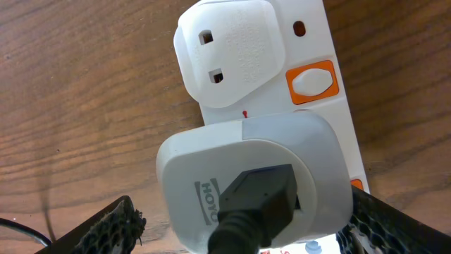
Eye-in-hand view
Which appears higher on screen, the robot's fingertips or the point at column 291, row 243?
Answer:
the robot's fingertips
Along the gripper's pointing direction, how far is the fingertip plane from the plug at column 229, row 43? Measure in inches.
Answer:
1.3 inches
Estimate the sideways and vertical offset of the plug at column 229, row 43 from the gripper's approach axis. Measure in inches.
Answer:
0.1 inches to the right; 2.5 inches up
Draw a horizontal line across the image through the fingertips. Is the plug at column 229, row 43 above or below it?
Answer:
above
